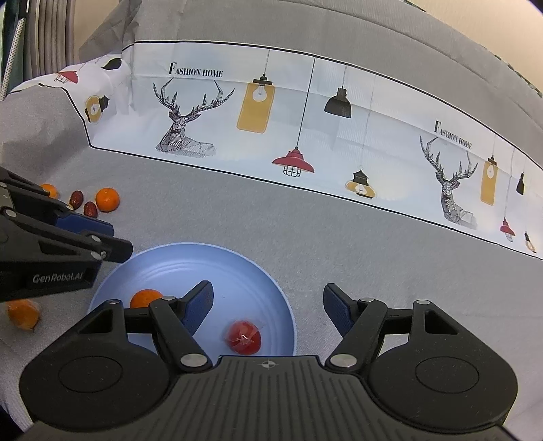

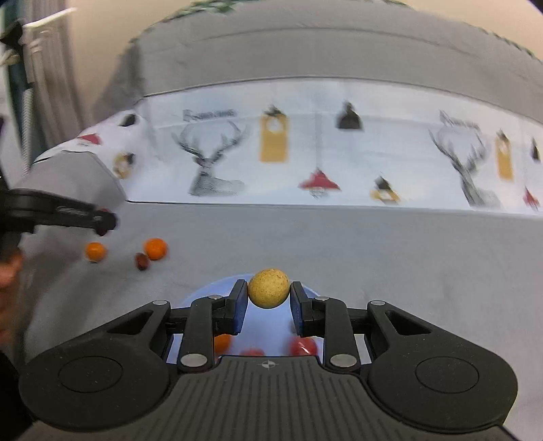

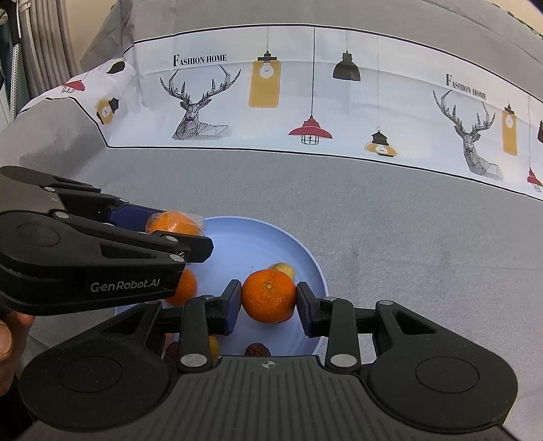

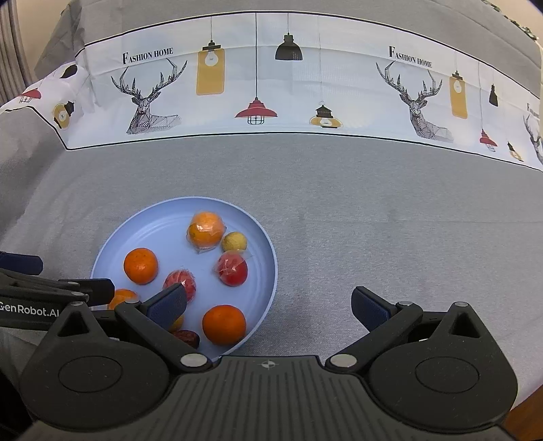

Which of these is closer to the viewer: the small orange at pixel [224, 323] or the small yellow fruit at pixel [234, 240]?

small orange

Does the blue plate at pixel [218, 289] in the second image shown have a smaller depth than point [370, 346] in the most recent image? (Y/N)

N

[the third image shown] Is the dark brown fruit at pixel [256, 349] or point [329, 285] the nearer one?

dark brown fruit at pixel [256, 349]

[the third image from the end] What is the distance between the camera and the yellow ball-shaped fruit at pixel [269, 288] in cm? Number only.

13.6

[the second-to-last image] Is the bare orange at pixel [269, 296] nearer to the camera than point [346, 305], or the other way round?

point [346, 305]

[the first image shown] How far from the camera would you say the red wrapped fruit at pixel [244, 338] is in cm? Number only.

20.6

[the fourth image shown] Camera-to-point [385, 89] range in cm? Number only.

46.9

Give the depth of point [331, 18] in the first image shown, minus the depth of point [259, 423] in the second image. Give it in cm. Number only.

35.8

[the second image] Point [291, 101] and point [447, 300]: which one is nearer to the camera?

point [447, 300]

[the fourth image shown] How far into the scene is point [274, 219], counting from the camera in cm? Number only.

30.8

